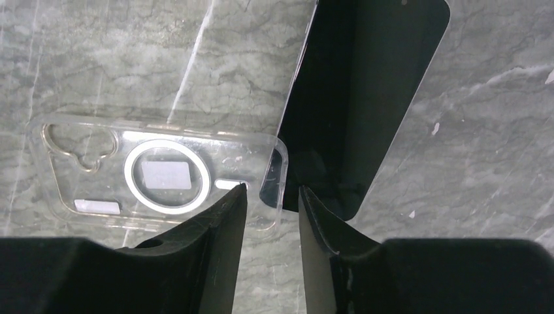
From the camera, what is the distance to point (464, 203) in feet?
0.685

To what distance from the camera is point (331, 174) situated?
185 millimetres

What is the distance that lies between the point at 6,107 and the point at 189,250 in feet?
0.593

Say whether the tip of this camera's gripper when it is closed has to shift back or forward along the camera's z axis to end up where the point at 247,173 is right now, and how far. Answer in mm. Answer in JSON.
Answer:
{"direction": "forward", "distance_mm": 41}

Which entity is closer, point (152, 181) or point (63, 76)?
point (63, 76)

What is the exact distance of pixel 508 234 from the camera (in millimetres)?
223

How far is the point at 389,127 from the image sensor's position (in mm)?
172

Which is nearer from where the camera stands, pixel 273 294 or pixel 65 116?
pixel 65 116

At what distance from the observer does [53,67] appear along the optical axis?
6.21 inches

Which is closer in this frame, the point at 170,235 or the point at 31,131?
the point at 170,235

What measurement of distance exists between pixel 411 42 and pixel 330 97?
0.051 meters

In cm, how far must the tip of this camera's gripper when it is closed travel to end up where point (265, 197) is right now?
4.9

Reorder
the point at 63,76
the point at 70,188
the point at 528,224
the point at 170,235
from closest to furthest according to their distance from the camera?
1. the point at 170,235
2. the point at 63,76
3. the point at 70,188
4. the point at 528,224

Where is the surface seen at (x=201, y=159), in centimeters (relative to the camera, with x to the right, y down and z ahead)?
(-5.2, 0.2, 18.4)

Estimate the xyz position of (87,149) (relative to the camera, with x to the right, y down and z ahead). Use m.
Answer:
(-0.123, -0.004, 0.178)

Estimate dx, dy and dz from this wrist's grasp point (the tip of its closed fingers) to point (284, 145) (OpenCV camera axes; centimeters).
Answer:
(0.7, -2.5, 2.9)

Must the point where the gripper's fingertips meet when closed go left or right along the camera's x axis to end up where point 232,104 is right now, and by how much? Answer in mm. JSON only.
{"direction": "left", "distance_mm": 24}

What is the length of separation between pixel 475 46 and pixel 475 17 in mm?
15

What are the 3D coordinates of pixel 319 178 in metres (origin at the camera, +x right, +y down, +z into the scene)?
(0.024, 0.015, 0.187)

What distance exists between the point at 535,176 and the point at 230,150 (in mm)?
218

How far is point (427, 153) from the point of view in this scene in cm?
19.1

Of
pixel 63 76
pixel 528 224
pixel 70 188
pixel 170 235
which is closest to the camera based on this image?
pixel 170 235

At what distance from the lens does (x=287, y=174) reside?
0.614 ft

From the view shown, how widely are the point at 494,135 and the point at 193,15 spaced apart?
0.203 m

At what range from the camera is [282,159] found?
0.183m

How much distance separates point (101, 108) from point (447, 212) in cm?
24.6

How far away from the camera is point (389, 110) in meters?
0.168
